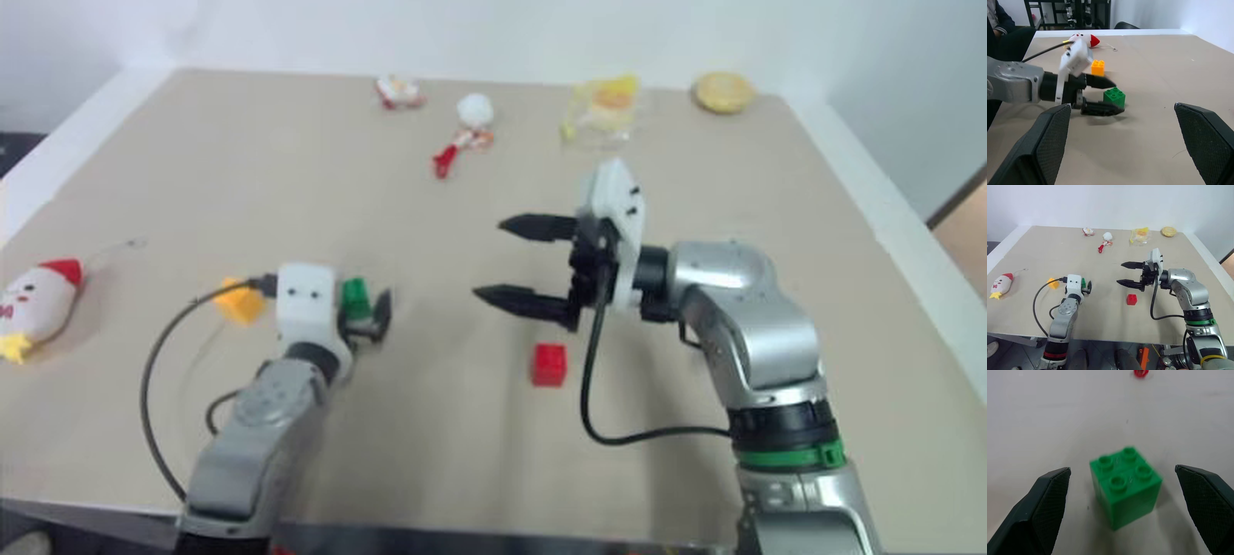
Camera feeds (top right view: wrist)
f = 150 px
Q1. the green cube at (1115,96), width
[1] 4.2 cm
[2] 18.0 cm
[3] 8.7 cm
A1. 1

Q2. Which is more close to camera, the yellow-orange cube at (1097,67) or the green cube at (1115,96)?
[1] the green cube
[2] the yellow-orange cube
A2. 1

